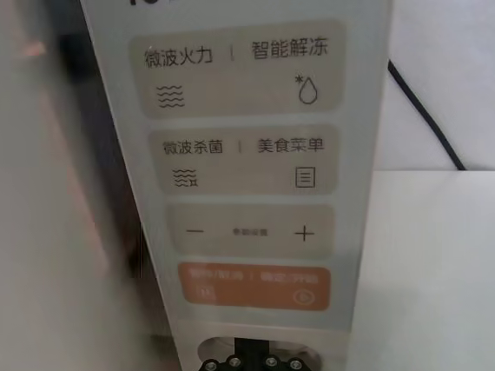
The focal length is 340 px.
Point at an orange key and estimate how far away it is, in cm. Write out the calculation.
Location: (253, 288)
Opposite edges: (181, 283), (331, 289)
Size in the image = √((331 − 181)² + (289 − 283)²) = 150 px
Real size ≈ 5.9 cm
Depth = focal length × real size / size in the image = 340 × 5.9 / 150 = 13.4 cm
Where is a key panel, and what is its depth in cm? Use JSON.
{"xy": [242, 174], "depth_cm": 10.9}
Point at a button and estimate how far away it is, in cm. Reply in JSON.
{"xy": [311, 350], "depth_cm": 14.9}
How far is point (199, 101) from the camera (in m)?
0.099
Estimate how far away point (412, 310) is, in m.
0.230
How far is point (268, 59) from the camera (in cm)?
9.0
